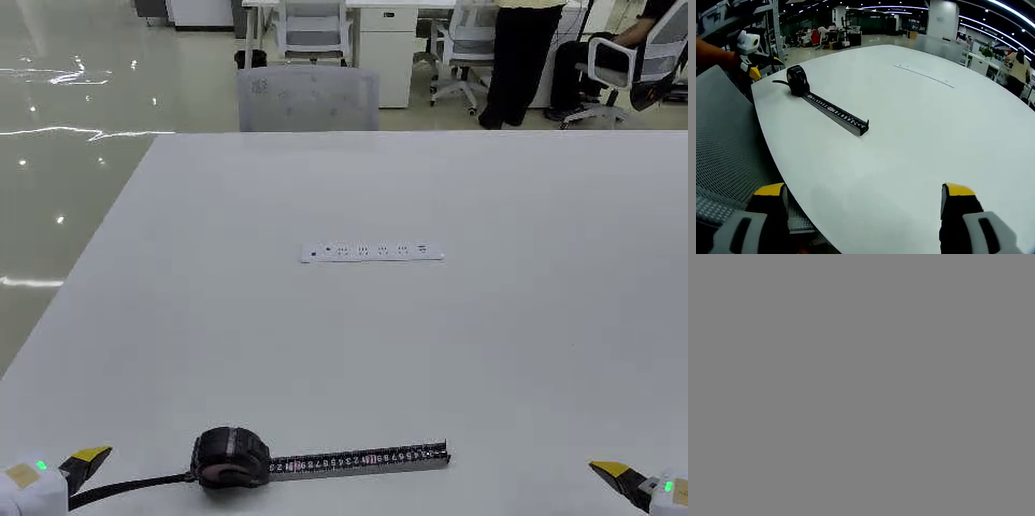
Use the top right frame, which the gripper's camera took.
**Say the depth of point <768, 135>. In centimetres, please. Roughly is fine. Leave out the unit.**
25

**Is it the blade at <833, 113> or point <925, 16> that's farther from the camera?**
point <925, 16>

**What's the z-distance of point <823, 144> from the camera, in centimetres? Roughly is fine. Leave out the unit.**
24

